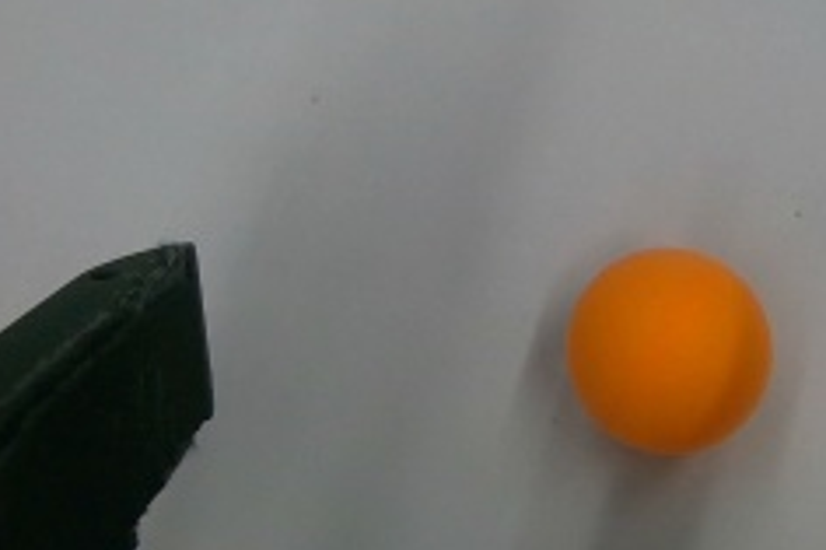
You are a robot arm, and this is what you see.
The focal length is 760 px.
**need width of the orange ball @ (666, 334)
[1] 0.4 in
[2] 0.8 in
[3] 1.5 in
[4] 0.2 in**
3

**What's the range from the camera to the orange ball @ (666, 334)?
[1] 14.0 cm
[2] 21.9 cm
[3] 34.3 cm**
1

